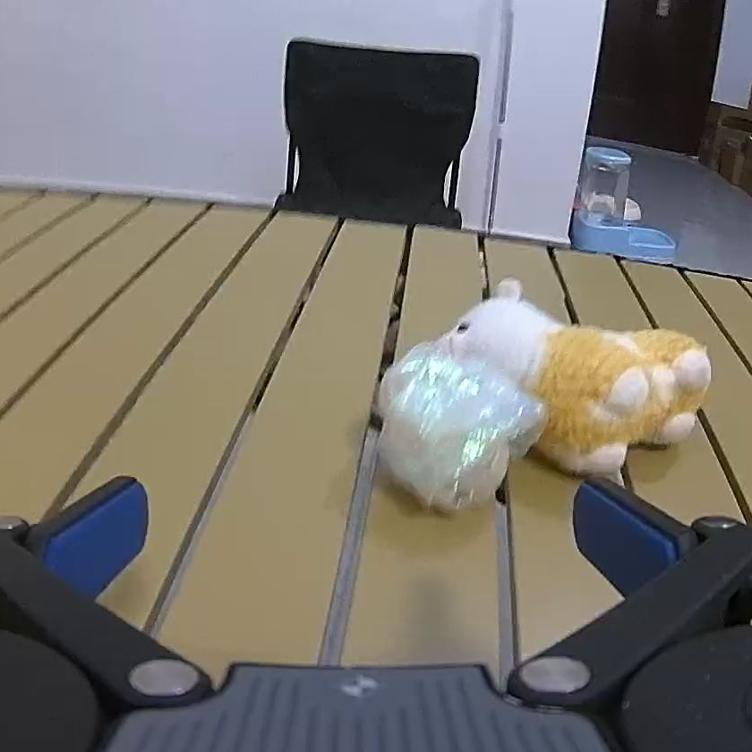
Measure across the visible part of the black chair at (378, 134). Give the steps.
Actual size ≈ 34.0 cm
Endpoints: (285, 126), (465, 142)
Size in pixels = √((465 − 285)² + (142 − 126)²) = 181 px
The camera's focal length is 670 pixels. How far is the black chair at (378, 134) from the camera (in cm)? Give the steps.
Depth = focal length × actual size / size in pixels = 670 × 34.0 / 181 = 125.9 cm
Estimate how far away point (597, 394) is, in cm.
26.2
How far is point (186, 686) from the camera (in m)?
0.058
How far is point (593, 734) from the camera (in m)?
0.050
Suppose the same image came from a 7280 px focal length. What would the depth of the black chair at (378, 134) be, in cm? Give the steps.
Depth = focal length × actual size / size in pixels = 7280 × 34.0 / 181 = 1367.5 cm
